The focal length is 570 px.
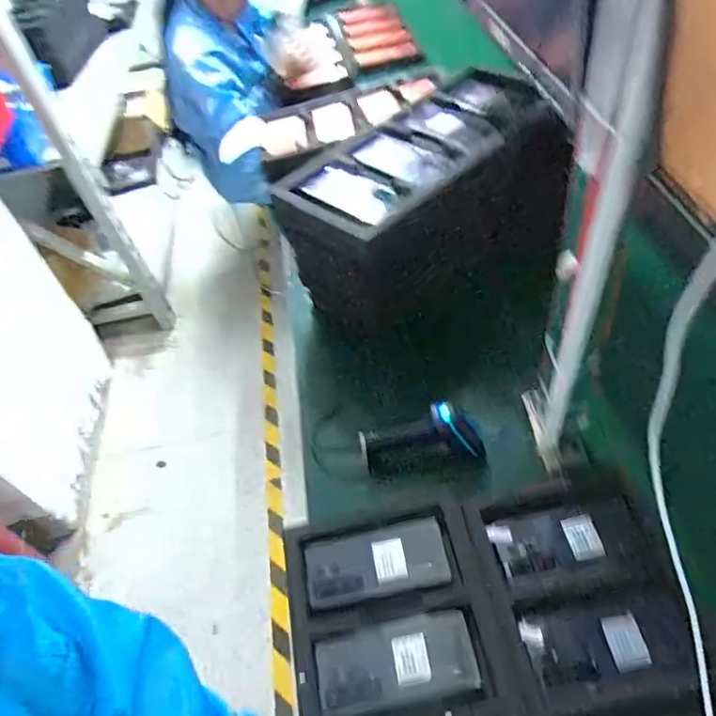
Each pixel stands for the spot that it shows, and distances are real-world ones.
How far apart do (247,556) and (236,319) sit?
0.87m

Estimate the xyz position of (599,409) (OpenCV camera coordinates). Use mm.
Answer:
(309, 65, 732)

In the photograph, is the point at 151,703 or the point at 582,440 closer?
the point at 151,703

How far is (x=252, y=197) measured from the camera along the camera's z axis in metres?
1.72

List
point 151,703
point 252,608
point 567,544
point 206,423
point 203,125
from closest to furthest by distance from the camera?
point 151,703 < point 567,544 < point 252,608 < point 203,125 < point 206,423

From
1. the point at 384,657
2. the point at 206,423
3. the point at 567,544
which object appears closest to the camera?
the point at 384,657

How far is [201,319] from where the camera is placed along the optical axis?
2.08 m

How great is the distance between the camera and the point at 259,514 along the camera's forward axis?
160.6cm

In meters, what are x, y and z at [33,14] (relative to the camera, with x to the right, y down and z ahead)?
(-1.127, -1.192, 1.989)

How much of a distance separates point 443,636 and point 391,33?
5.847 feet

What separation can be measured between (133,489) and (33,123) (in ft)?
3.61

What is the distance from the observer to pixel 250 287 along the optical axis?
2.02 meters

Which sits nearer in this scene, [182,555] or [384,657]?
[384,657]

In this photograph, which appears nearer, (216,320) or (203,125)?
(203,125)

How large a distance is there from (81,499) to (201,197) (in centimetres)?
98.8

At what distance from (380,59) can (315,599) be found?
1.63m

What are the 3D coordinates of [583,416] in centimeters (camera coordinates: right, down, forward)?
(29.3, 7.6, 74.6)

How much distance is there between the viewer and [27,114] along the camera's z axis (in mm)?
1622

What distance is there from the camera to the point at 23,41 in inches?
61.41

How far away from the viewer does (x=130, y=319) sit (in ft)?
6.97

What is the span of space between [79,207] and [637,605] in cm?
225.3

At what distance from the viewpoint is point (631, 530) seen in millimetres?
671

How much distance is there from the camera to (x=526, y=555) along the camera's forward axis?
69.6 cm
